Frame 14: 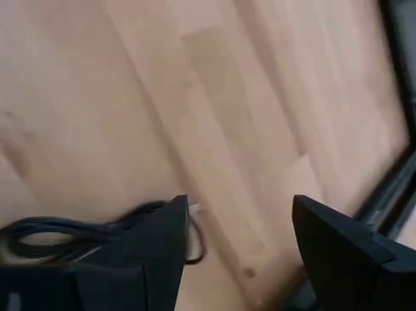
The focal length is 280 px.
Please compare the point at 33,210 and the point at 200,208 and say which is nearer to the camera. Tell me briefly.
Should be the point at 33,210.
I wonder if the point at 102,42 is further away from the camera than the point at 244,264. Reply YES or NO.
NO
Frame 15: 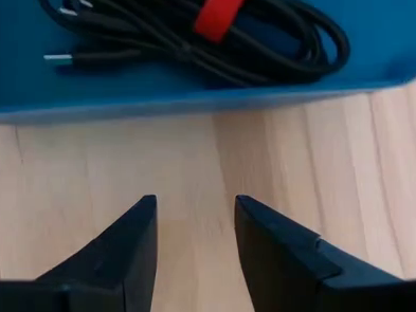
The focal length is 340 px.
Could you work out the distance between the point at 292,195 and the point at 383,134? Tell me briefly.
6.3 centimeters or so.
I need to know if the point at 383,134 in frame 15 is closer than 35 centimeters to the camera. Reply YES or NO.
YES
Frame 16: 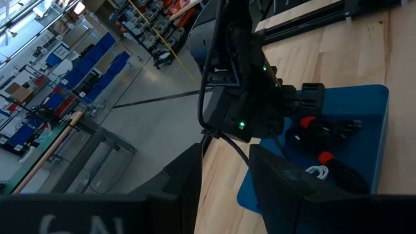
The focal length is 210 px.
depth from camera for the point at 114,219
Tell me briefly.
Approximately 3.4 centimeters.
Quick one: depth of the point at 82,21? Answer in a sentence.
It's about 482.1 centimeters away.
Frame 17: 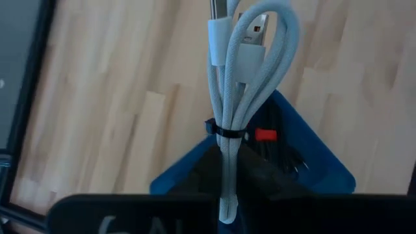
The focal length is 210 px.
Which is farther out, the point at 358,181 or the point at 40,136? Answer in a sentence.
The point at 40,136 is deeper.
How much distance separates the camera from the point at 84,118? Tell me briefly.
Roughly 42.6 centimeters from the viewpoint.
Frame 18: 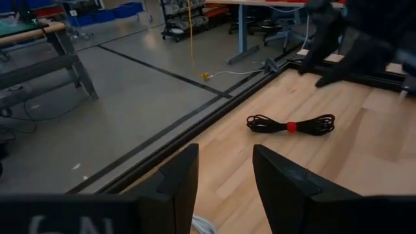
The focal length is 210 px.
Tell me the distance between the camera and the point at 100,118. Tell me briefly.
About 211.9 centimeters from the camera.
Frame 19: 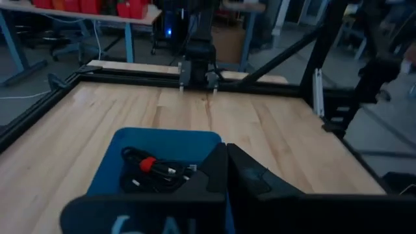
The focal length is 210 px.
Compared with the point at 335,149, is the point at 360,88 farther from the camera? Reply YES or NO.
YES
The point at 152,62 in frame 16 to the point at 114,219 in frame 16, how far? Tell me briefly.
Approximately 533.5 centimeters.
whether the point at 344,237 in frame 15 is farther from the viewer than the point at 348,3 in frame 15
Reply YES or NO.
YES
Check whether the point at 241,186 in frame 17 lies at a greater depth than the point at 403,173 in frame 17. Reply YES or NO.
NO
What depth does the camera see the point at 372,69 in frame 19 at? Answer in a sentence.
That's 70.0 centimeters.
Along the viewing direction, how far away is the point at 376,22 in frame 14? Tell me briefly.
Close to 39.6 centimeters.
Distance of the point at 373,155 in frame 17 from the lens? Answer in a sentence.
The depth is 34.0 centimeters.
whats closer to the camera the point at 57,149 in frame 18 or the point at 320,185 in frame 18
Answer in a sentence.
The point at 320,185 in frame 18 is nearer the lens.
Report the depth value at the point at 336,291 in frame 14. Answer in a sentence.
The depth is 7.5 centimeters.
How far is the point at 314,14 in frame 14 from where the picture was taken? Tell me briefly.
31.4 centimeters, roughly.
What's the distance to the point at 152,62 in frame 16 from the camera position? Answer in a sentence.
Its depth is about 501.0 centimeters.
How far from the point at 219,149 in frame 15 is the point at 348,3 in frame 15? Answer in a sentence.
It's about 8.7 centimeters.
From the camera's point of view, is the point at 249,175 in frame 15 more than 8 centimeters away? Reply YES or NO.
YES
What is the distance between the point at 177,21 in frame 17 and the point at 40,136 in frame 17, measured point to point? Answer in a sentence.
The distance is about 37.4 centimeters.
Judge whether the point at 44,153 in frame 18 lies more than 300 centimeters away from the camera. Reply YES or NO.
NO
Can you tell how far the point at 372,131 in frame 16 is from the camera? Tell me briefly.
Approximately 35.8 centimeters.
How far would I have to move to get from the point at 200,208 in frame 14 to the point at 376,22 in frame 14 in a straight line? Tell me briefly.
Around 38.4 centimeters, point to point.
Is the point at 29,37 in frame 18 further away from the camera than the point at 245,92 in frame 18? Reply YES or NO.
YES
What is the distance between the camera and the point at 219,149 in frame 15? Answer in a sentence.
It's 18.0 centimeters away.
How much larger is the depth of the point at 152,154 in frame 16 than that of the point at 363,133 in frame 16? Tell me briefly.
Roughly 208.3 centimeters farther from the camera.
